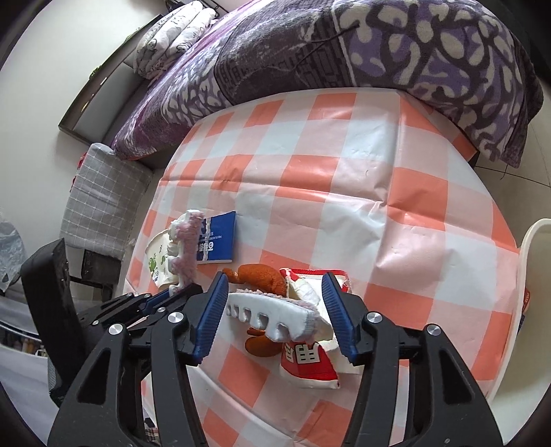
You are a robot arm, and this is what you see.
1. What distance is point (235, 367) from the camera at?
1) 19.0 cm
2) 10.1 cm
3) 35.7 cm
1)
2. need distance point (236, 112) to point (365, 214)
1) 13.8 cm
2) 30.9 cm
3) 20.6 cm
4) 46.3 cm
2)
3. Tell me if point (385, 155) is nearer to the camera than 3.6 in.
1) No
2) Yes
1)
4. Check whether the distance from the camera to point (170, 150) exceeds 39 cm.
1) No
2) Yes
2)
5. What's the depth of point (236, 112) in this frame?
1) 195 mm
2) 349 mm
2)
